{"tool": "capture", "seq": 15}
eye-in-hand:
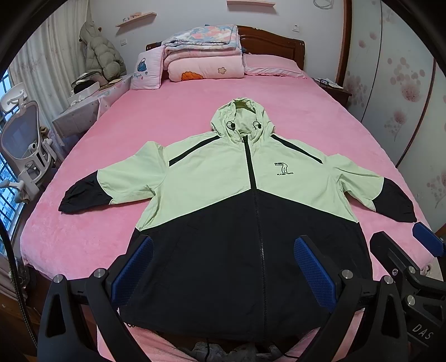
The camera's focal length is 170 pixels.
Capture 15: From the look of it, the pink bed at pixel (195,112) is 0.770m from the camera.
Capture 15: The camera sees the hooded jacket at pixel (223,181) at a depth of 0.447m.
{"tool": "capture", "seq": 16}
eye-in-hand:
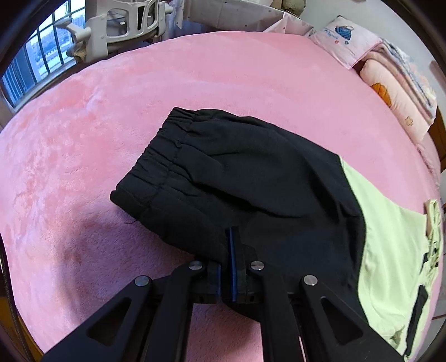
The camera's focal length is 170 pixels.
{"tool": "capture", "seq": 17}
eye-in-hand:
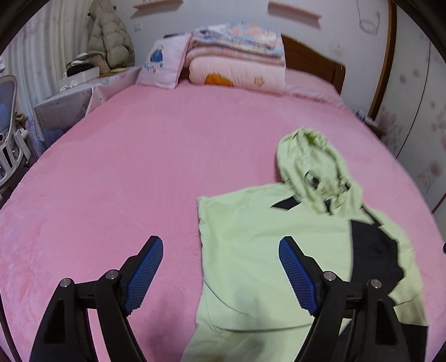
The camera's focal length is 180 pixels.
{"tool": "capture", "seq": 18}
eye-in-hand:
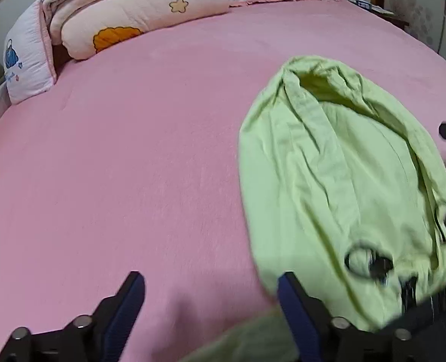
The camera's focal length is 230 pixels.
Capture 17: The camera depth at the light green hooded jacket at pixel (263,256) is 0.225m.
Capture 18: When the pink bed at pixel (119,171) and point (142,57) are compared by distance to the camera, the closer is the pink bed at pixel (119,171).
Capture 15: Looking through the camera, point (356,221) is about 0.330m away.
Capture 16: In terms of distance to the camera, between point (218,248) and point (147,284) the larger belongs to point (218,248).
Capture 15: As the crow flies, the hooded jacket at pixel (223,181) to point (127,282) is 0.387m.
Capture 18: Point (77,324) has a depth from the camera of 0.059m.
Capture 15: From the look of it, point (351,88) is 1.367m from the camera.
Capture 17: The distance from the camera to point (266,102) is 0.846m.
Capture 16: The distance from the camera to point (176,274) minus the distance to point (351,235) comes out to -0.064m.
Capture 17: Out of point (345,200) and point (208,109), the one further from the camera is point (208,109).
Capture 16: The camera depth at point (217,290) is 0.069m.
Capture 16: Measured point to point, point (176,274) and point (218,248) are 0.029m apart.
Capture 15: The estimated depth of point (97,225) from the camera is 0.374m.
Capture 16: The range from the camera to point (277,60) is 0.245m.
